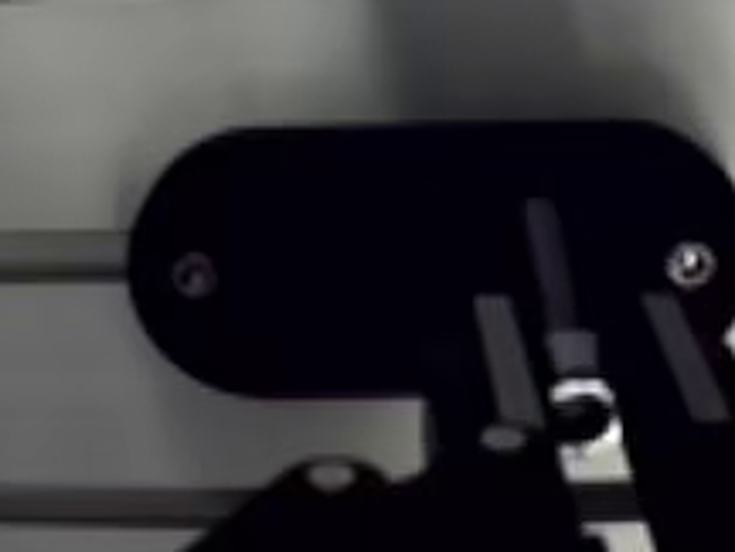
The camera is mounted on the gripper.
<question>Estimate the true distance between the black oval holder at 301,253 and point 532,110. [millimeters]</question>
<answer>45 mm.</answer>
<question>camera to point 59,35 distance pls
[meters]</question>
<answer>0.209 m.</answer>
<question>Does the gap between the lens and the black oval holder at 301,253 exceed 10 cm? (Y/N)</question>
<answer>Y.</answer>
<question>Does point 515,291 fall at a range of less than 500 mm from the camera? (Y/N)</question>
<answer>Y.</answer>
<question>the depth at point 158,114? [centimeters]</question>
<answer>21.4 cm.</answer>
